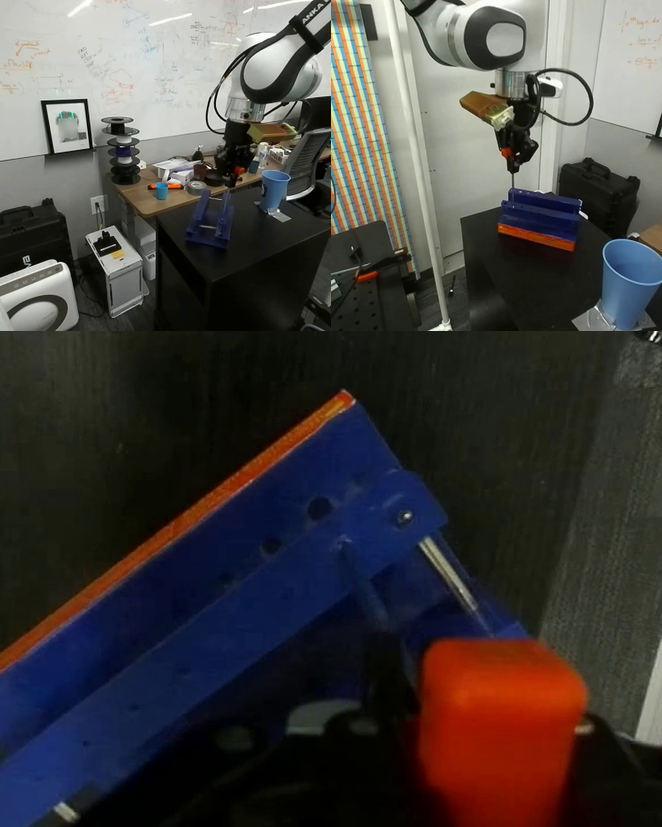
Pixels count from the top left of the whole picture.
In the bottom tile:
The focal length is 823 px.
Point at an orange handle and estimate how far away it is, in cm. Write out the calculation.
Pixel: (499, 750)
Edge pixels: (417, 757), (571, 764)
Apparent span = √((571 − 417)² + (764 − 757)²) = 154 px
Actual span ≈ 2.1 cm
Depth = focal length × actual span ÷ apparent span = 823 × 2.1 ÷ 154 = 11.2 cm
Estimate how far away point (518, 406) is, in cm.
28.7
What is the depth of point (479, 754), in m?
0.114
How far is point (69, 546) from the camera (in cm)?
30.0
